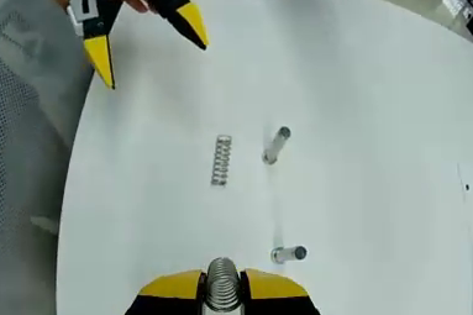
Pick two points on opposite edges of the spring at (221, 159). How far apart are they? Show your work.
Physical size: about 5.4 cm
Endpoints: (218, 184), (224, 135)
Apparent size = sqrt((224 - 218)^2 + (184 - 135)^2) = 49 px
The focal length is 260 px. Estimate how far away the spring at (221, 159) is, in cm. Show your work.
Distance = focal length * physical size / apparent size = 260 * 5.4 / 49 = 28.7 cm
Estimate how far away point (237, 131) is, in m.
0.290
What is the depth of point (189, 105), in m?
0.300
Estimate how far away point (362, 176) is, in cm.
27.8
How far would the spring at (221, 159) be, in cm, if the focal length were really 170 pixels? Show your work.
Distance = focal length * physical size / apparent size = 170 * 5.4 / 49 = 18.7 cm
